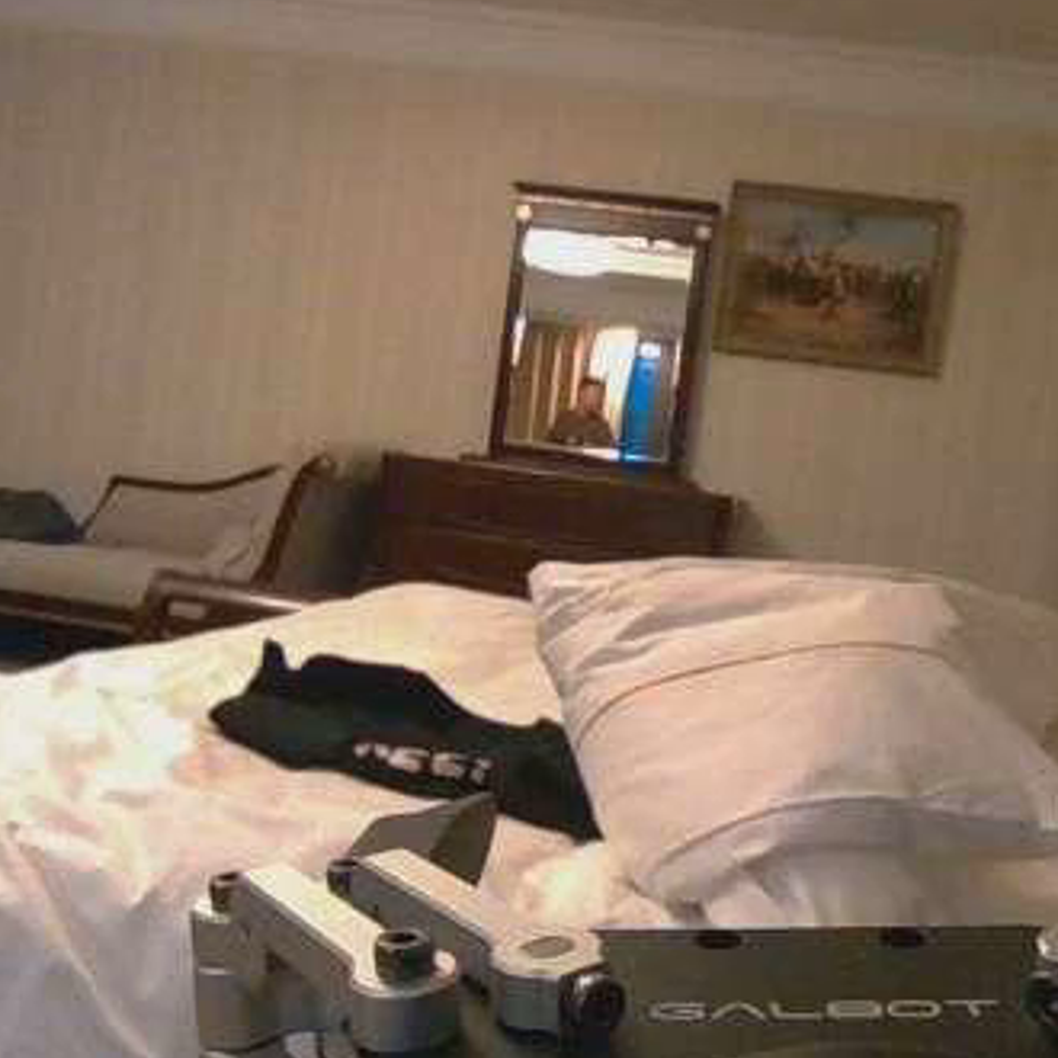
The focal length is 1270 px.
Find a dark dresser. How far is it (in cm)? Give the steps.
Location: (460, 520)
Endpoints: (379, 513), (727, 544)
Size in pixels = √((727 − 379)² + (544 − 513)²) = 349 px
Physical size ≈ 111.2 cm
Depth = focal length × physical size ÷ size in pixels = 1270 × 111.2 ÷ 349 = 404.7 cm
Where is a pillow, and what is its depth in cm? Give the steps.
Location: (758, 706)
Endpoints: (572, 741), (975, 682)
Size in pixels = √((975 − 572)² + (741 − 682)²) = 407 px
Physical size ≈ 35.9 cm
Depth = focal length × physical size ÷ size in pixels = 1270 × 35.9 ÷ 407 = 112.0 cm
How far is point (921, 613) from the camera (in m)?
1.123
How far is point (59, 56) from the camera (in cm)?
450.7
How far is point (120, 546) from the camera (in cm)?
443.0
